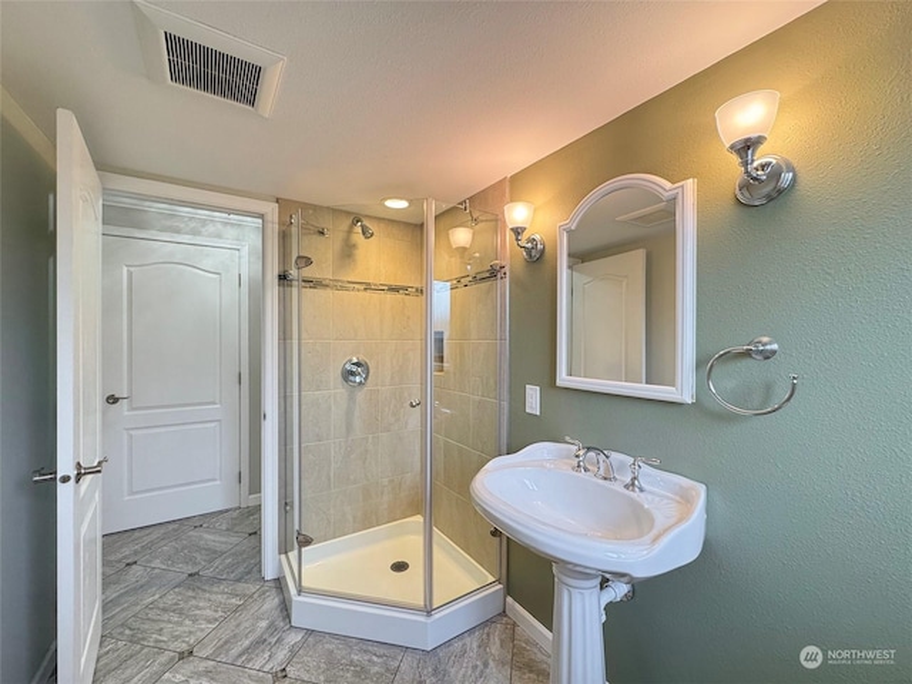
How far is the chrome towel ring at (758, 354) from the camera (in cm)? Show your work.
Endpoints: (705, 376), (797, 376)
True span ≈ 25.1 cm
Apparent span = 797 − 705 = 92 px
Focal length ≈ 380 px
Distance = focal length × true span / apparent span = 380 × 25.1 / 92 = 103.7 cm
